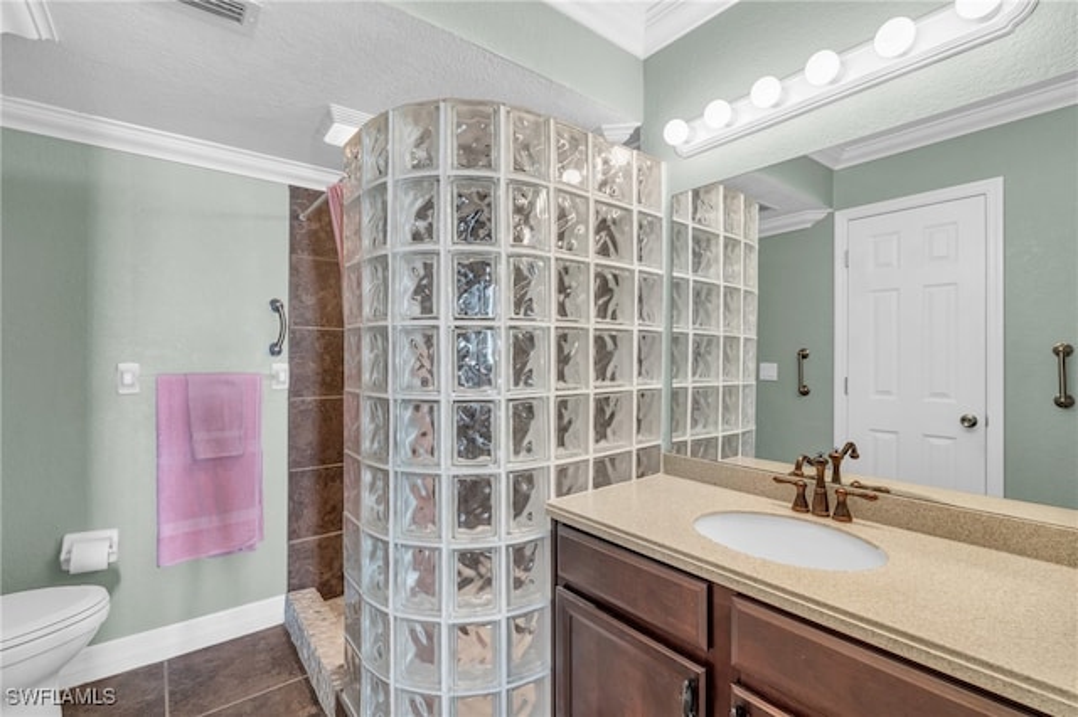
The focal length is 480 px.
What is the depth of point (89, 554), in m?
1.93
